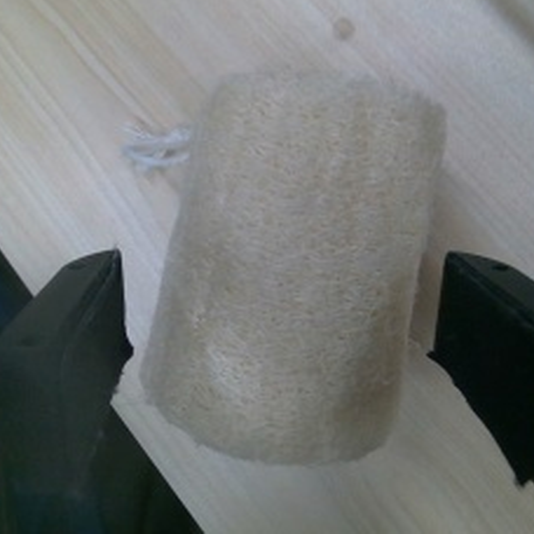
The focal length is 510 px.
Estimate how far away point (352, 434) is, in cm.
10.8
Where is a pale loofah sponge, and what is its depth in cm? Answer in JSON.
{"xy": [272, 364], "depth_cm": 10.4}
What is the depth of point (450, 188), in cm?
14.2
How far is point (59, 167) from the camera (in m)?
0.19
